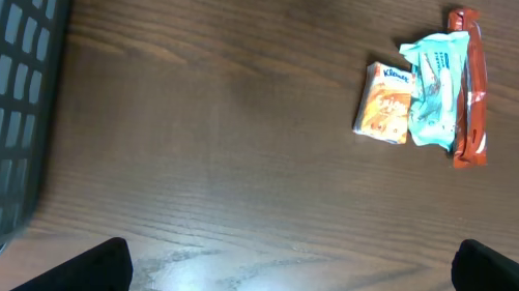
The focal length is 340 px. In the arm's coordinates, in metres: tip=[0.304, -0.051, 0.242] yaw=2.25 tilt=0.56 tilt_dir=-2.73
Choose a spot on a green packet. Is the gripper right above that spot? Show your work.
Green packet: at (435, 55)
Spot straight below the gripper: (250, 193)
Error right in the picture ≈ 0.181 m
Error up in the picture ≈ 0.139 m
Picture right, in the arm's axes = (cos(yaw), sin(yaw)) = (cos(2.25), sin(2.25)) = (-0.628, 0.778)
Picture up, in the arm's axes = (-sin(yaw), cos(yaw)) = (-0.778, -0.628)
Move = error right × picture right + error up × picture up = 0.181 × (-0.628, 0.778) + 0.139 × (-0.778, -0.628) = (-0.222, 0.054) m
Target = tip + move = (0.304, -0.051) + (-0.222, 0.054) = (0.082, 0.003) m
Distance to move = √((-0.222)² + 0.054²) = 0.228 m
Lined up (within 0.02 m)? 0.228 ≥ 0.02, so no
